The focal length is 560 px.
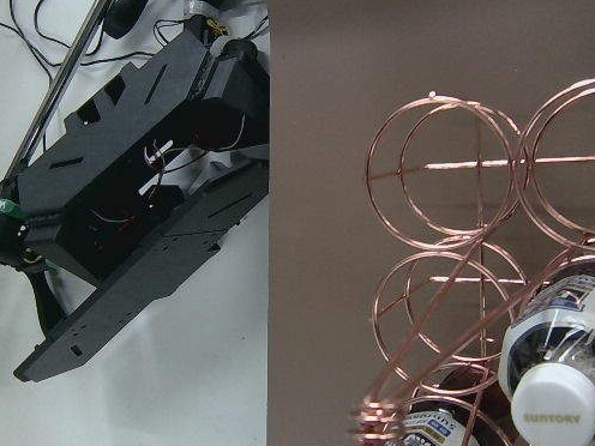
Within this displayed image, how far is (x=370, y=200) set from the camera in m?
0.494

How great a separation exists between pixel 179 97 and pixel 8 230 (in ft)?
1.076

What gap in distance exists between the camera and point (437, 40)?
0.464m

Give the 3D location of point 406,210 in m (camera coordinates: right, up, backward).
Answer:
(0.095, 0.011, -0.482)

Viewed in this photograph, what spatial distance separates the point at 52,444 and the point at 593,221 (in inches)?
29.97

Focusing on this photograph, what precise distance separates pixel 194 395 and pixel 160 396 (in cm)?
5.4

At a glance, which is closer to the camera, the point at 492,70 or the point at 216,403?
the point at 492,70

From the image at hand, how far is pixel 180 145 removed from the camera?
24.12 inches

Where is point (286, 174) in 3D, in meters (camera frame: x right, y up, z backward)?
(-0.011, 0.046, -0.529)

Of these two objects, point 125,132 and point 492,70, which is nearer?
point 492,70

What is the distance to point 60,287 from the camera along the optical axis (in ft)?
2.601

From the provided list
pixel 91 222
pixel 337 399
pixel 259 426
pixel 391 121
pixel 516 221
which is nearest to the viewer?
pixel 516 221

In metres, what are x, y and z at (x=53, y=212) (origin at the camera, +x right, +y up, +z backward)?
(-0.229, 0.010, -0.537)

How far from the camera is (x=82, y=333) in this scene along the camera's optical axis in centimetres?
63.7

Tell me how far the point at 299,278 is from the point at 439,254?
13.7cm

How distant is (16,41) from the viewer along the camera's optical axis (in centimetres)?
81.4

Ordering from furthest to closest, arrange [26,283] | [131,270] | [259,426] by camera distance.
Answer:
[26,283]
[259,426]
[131,270]

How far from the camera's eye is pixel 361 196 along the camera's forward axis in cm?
49.8

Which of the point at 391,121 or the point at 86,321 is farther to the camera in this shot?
the point at 86,321

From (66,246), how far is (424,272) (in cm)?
33.3

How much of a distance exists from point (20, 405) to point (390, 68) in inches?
28.36

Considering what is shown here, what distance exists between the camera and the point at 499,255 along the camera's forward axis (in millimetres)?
450

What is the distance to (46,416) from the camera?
815 mm
